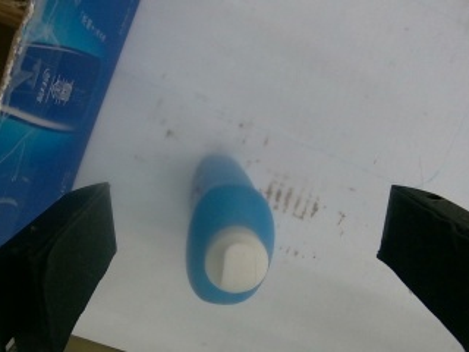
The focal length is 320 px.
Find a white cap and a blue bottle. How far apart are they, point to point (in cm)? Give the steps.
White cap: pixel (238, 258), depth: about 15.7 cm
Blue bottle: pixel (232, 225), depth: about 16.8 cm
Gap in the image plane: about 1.5 cm
Depth gap = 16.8 - 15.7 = 1.1 cm
Total distance = sqrt(gap in the image plane^2 + depth gap^2) = sqrt(1.5^2 + 1.1^2) = 1.9 cm
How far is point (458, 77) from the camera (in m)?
0.345
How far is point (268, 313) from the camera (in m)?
0.379
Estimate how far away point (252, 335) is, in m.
0.383
